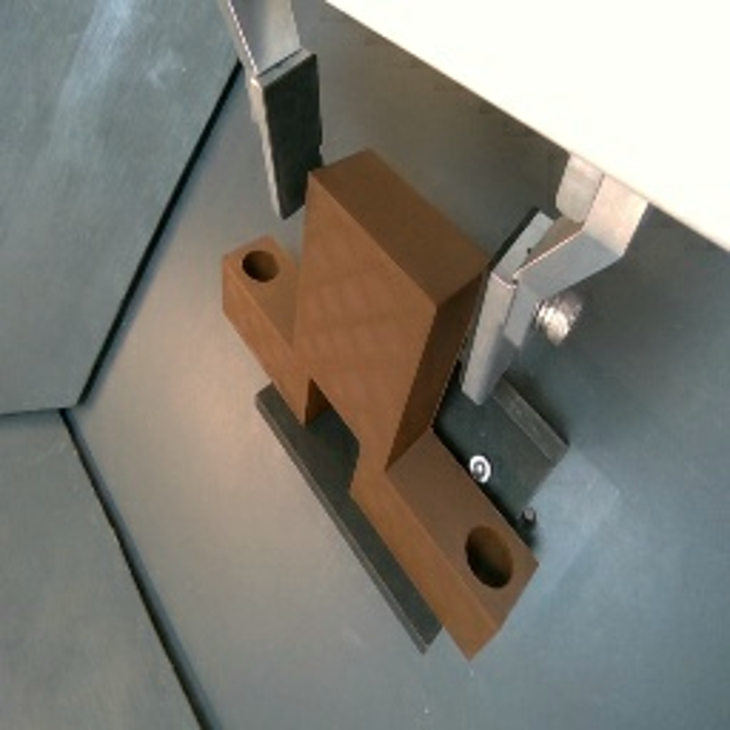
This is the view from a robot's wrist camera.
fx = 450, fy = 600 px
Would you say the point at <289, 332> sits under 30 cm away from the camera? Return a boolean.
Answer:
true
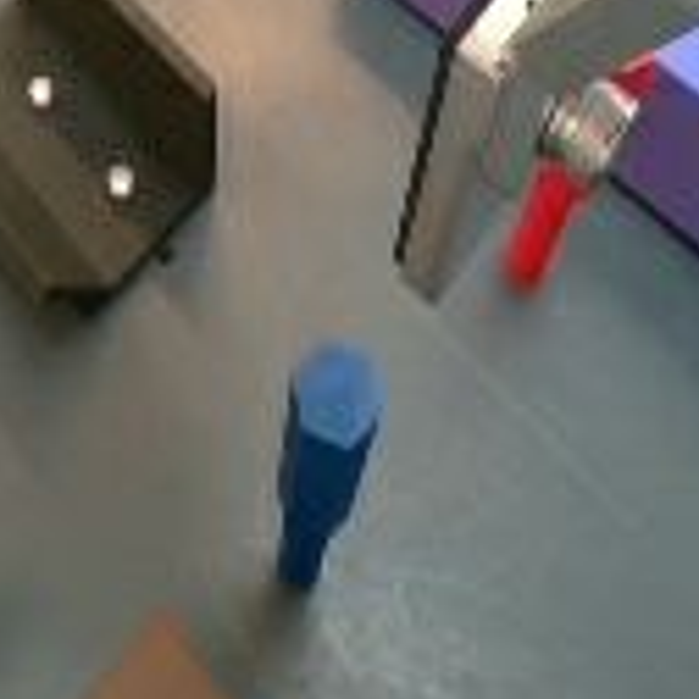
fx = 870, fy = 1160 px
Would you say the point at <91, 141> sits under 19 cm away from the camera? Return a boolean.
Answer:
false
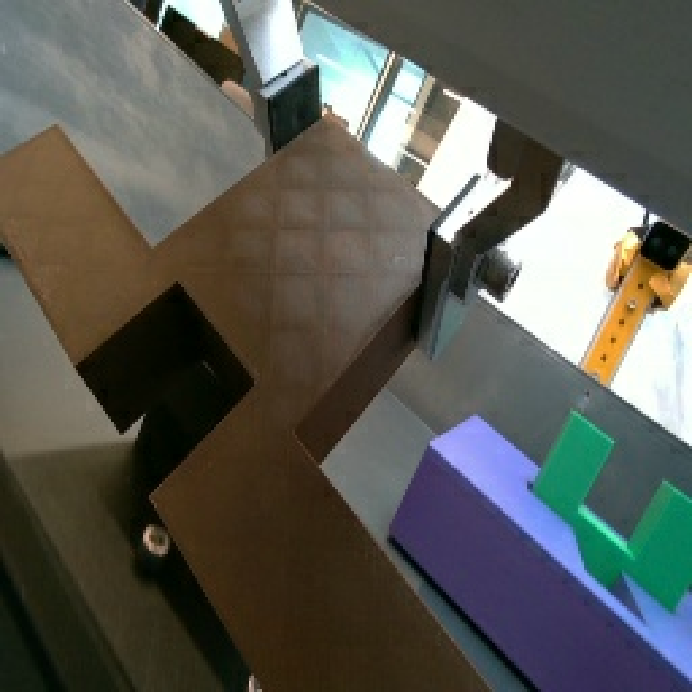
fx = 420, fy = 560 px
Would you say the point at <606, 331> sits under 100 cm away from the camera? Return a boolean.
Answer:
true
